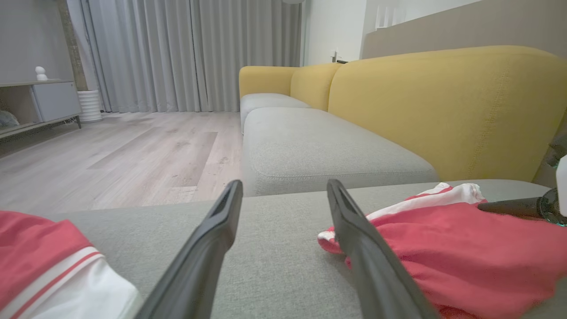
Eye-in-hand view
- Depth comparison between the low cabinet at pixel (x=44, y=102) and point (x=329, y=282): which is farther?
= low cabinet at pixel (x=44, y=102)
- Depth comparison between point (x=248, y=62) and point (x=483, y=99): which is farther?
= point (x=248, y=62)
- Depth comparison between point (x=297, y=36) and point (x=472, y=135): which is farther?
= point (x=297, y=36)
- Depth comparison between point (x=133, y=166) and point (x=50, y=11): which is farther?
= point (x=50, y=11)
